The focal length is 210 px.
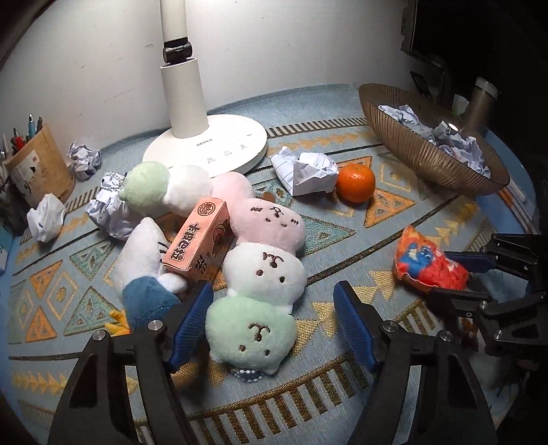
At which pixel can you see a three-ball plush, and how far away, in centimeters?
(260, 294), 11.1 centimeters

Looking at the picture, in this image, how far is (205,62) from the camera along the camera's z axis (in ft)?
0.750

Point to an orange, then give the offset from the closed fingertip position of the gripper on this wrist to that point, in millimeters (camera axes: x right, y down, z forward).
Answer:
(355, 178), offset (76, -80, 44)

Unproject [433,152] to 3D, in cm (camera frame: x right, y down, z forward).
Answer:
(15.9, -7.4, 15.1)

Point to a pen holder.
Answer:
(38, 164)

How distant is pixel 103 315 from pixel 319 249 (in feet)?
0.623

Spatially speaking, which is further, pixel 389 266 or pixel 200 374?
pixel 389 266

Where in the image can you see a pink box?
(197, 244)

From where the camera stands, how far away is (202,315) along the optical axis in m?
0.097

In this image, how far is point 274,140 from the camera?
0.260 metres

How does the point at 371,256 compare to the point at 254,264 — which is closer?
the point at 254,264

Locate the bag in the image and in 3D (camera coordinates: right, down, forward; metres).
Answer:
[428,266], at (0.119, 0.029, 0.125)

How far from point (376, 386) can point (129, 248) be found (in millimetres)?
143

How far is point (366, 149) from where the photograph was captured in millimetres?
258

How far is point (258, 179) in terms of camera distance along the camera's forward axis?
0.698 feet

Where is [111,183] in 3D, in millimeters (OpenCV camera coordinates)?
(-143, -40, 144)

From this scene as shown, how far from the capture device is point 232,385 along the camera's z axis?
0.337 feet

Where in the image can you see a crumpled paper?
[309,170]

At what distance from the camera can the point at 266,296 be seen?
0.367 feet

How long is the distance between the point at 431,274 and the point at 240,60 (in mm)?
362

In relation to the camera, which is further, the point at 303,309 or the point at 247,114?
the point at 247,114

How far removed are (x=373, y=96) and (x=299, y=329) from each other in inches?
13.97

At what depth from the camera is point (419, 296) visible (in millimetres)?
136
